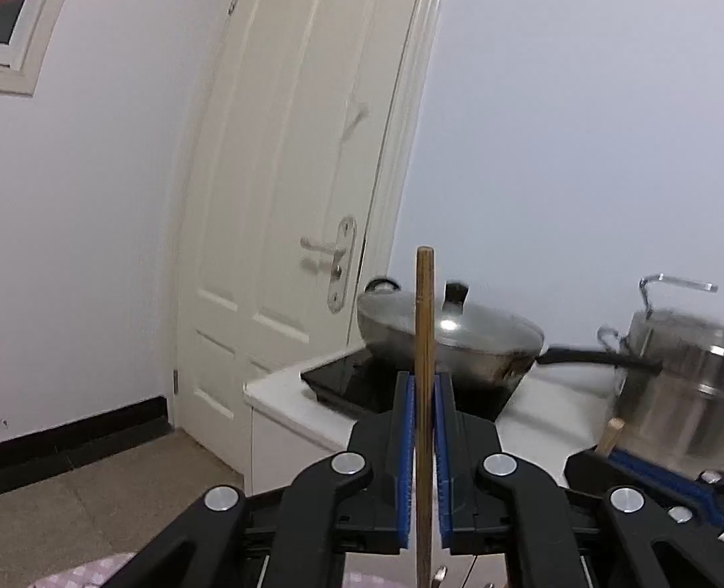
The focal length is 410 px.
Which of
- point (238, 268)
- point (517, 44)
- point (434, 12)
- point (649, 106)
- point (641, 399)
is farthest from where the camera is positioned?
point (238, 268)

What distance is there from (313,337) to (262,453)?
575mm

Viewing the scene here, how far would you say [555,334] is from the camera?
0.804 metres

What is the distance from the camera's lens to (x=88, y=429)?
52.26 inches

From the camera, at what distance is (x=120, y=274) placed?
1.375 meters

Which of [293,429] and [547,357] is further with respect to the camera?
[293,429]

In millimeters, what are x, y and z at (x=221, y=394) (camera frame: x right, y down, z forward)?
(-525, 368, 1429)

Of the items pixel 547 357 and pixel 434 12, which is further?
pixel 434 12

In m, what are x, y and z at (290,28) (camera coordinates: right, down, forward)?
(-0.264, -0.854, 1.125)

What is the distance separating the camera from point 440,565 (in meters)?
0.450

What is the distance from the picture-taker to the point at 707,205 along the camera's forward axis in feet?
1.966

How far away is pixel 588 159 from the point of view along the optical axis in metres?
0.728

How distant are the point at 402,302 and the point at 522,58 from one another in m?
0.621

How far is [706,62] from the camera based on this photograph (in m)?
0.542

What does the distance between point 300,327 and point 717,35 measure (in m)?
1.340

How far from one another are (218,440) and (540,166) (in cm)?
145.4

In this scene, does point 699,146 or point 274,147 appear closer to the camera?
point 699,146

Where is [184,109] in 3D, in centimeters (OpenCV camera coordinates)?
(-72.3, -70.3, 139.1)

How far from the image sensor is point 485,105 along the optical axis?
0.834m

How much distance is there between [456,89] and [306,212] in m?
0.518

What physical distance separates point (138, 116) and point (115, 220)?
383 millimetres

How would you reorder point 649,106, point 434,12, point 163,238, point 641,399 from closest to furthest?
point 641,399, point 649,106, point 434,12, point 163,238

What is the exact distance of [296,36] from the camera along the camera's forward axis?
111.4 cm
